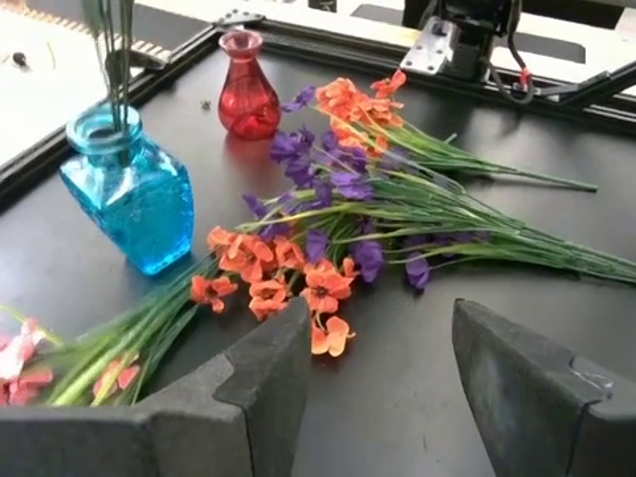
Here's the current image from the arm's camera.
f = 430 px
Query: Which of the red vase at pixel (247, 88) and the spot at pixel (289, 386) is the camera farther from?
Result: the red vase at pixel (247, 88)
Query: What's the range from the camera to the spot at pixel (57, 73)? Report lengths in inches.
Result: 89.4in
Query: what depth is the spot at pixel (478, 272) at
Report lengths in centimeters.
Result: 36.3cm
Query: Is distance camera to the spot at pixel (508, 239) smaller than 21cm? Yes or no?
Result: no
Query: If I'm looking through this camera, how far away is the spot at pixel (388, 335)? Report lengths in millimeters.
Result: 323mm
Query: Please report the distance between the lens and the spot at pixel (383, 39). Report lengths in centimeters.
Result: 64.5cm
